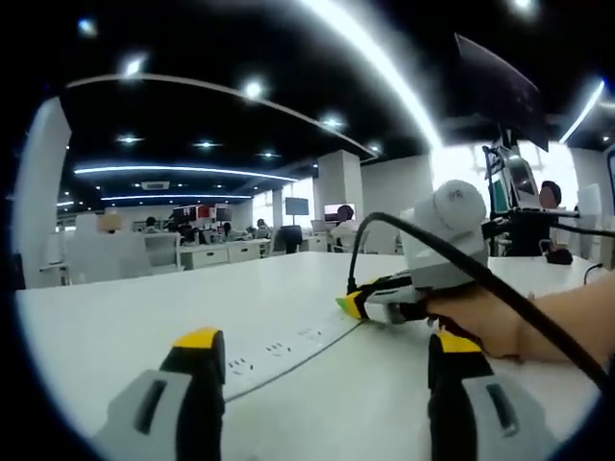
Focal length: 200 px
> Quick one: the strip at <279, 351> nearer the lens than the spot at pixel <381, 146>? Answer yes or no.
Yes
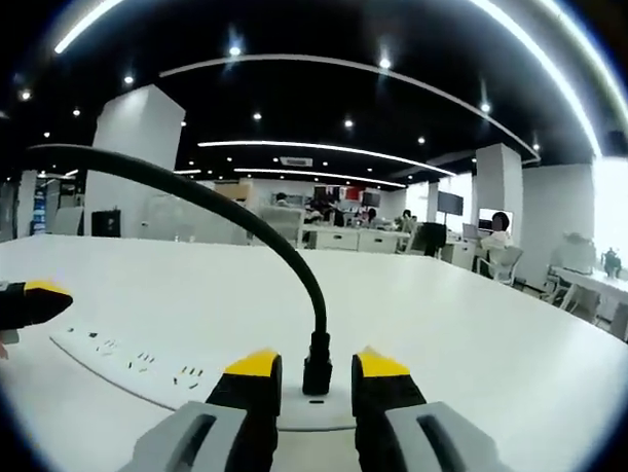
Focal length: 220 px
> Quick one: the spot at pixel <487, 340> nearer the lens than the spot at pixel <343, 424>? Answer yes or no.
No
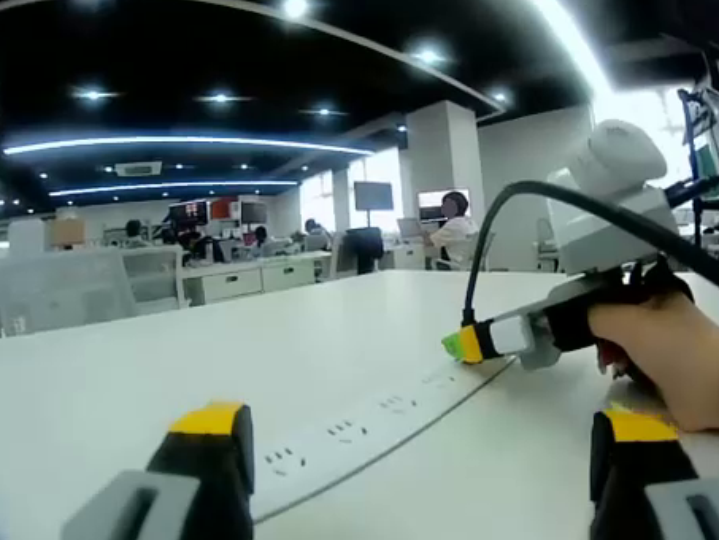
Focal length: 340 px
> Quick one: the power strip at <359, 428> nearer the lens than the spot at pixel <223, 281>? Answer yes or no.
Yes
